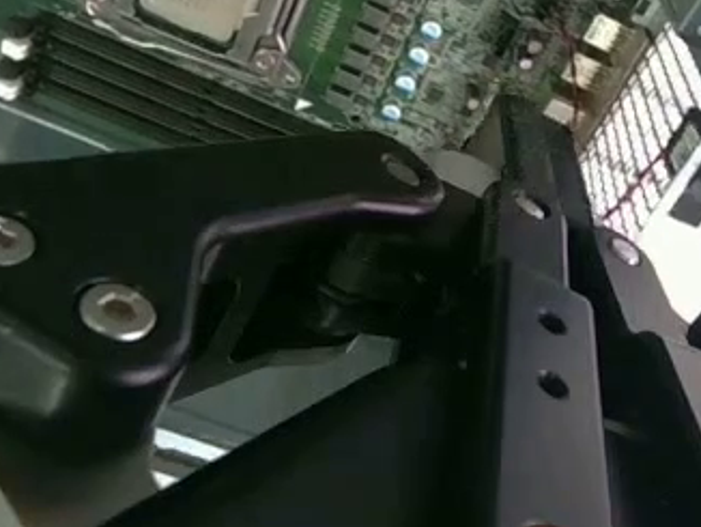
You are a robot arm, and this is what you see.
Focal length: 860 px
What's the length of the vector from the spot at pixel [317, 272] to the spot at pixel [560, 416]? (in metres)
0.041 m

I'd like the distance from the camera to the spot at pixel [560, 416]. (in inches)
3.2 in

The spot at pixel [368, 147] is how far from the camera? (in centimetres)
11.8 cm

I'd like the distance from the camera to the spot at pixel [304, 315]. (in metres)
0.112 m

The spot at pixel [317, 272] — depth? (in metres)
0.110 m

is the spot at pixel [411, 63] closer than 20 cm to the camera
nope

